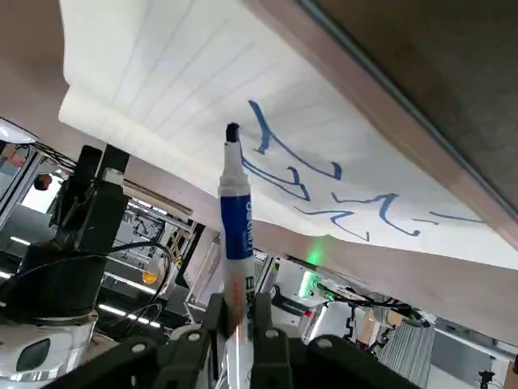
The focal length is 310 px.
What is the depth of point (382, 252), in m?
0.28
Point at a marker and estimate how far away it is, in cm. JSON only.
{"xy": [235, 186], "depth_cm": 12.3}
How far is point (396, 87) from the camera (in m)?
0.07
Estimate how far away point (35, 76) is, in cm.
21.4
